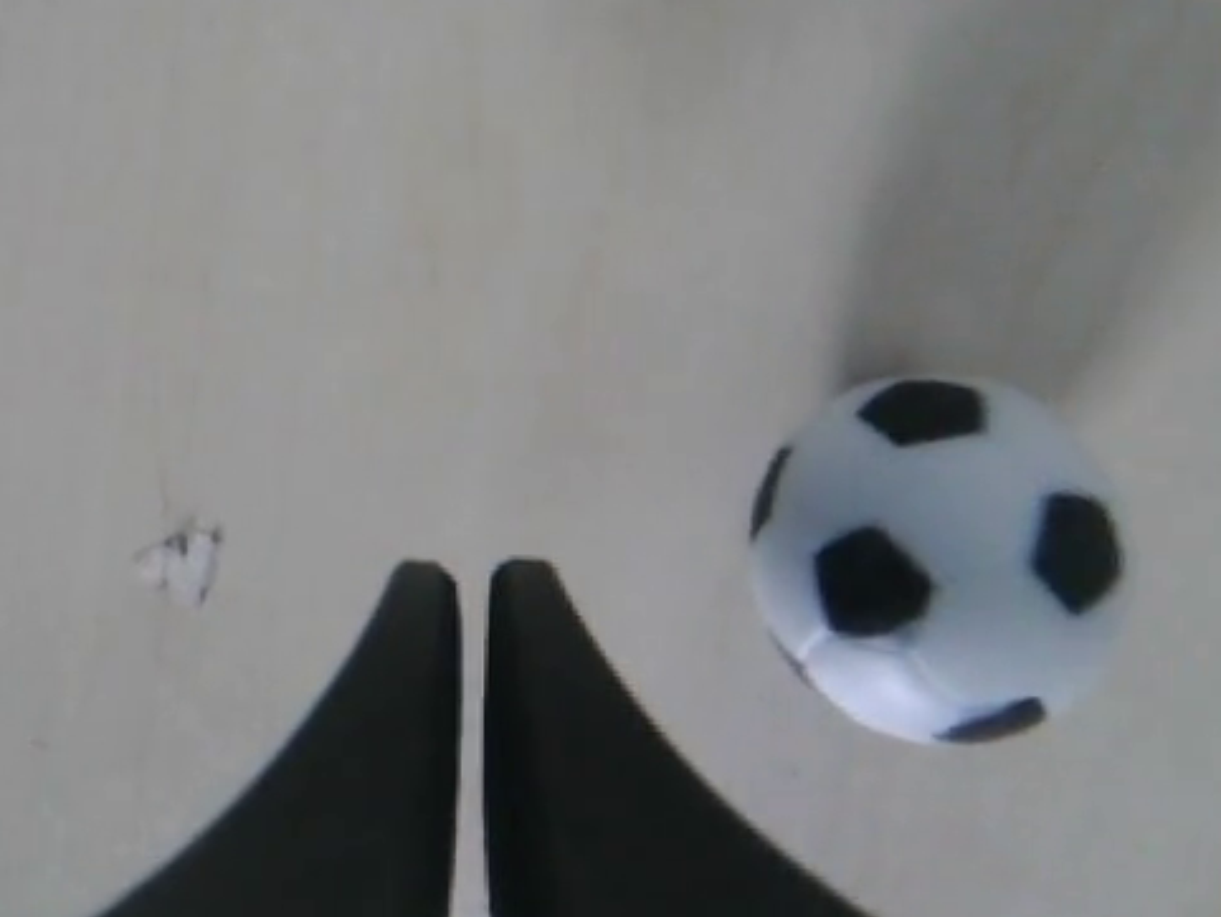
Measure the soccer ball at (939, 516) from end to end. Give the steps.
Actual size ≈ 3.3 cm
Edge pixels: (939, 381), (939, 740)
Size in the image = 740 − 381 = 359 px
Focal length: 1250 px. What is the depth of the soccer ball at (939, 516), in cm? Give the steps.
Depth = focal length × actual size ÷ size in the image = 1250 × 3.3 ÷ 359 = 11.5 cm
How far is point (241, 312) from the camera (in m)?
0.15
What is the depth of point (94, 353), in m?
0.15
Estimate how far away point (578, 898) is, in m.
0.07
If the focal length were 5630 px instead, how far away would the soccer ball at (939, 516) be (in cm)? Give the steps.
Depth = focal length × actual size ÷ size in the image = 5630 × 3.3 ÷ 359 = 51.8 cm
